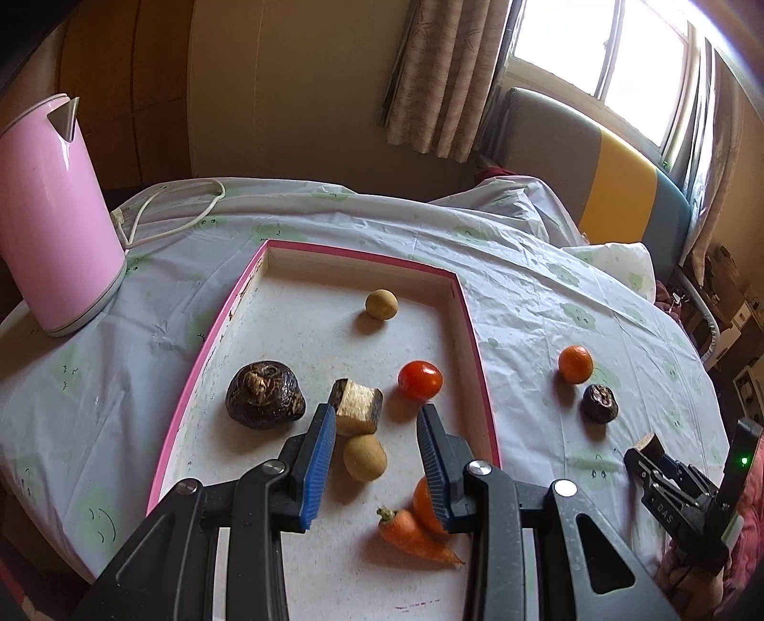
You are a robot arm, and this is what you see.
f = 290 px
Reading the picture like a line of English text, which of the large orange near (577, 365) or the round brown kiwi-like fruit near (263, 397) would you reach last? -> the large orange
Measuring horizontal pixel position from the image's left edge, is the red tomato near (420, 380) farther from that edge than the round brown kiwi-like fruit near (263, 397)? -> yes
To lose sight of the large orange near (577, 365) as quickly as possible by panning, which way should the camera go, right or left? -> left
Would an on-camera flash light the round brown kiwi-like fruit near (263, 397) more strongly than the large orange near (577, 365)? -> yes
